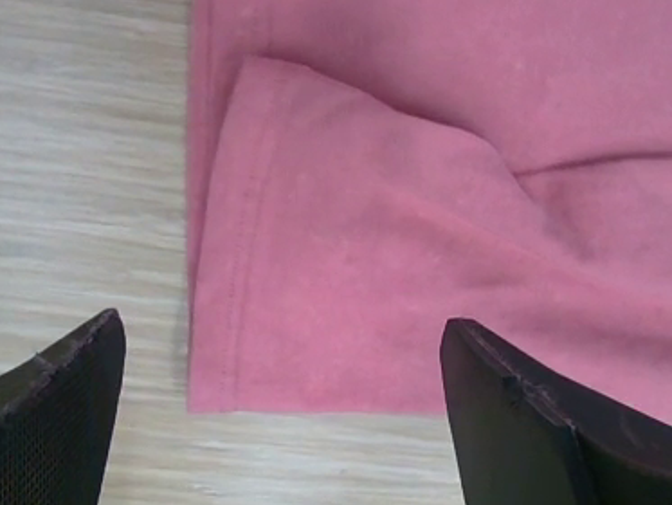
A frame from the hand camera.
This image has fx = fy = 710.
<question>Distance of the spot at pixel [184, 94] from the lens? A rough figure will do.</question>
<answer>around 244 mm</answer>
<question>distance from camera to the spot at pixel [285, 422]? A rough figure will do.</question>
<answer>around 297 mm</answer>
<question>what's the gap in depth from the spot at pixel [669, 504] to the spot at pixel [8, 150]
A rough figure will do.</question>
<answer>around 181 mm</answer>
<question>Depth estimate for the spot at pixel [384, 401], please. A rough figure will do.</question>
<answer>around 295 mm</answer>
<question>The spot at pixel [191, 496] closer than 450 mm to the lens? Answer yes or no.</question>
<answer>yes</answer>
